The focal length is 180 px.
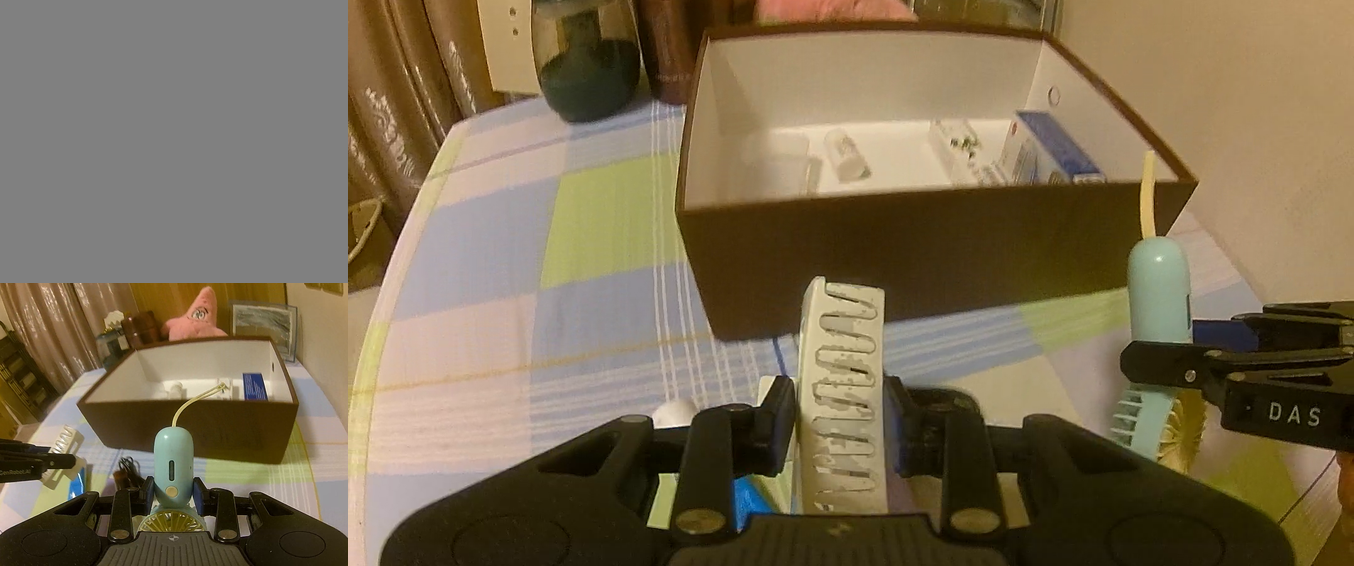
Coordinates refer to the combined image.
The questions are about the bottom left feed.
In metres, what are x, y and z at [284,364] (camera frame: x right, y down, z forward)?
(0.170, -0.097, 0.239)

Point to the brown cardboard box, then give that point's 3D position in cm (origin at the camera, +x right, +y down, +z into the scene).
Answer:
(223, 427), at (6.4, 0.3, 23.2)

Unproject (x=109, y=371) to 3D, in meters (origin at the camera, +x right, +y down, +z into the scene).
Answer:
(-0.144, -0.120, 0.382)

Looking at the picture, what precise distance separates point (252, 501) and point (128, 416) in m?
0.230

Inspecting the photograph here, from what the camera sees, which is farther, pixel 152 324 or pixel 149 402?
pixel 152 324

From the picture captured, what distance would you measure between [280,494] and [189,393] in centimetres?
30.6

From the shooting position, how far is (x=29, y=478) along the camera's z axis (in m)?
0.124

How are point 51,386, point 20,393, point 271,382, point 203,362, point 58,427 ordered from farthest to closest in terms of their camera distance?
point 51,386 → point 20,393 → point 58,427 → point 203,362 → point 271,382

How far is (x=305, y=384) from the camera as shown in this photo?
0.370 meters

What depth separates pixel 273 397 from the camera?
13.64 inches

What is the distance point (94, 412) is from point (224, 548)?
0.298m

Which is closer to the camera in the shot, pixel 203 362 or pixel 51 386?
pixel 203 362

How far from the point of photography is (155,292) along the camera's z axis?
0.492 meters

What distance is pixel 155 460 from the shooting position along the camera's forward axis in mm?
135

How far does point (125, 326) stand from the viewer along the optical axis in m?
0.506

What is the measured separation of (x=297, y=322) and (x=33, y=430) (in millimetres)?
1633

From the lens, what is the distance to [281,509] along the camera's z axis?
66mm

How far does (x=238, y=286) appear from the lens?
435mm
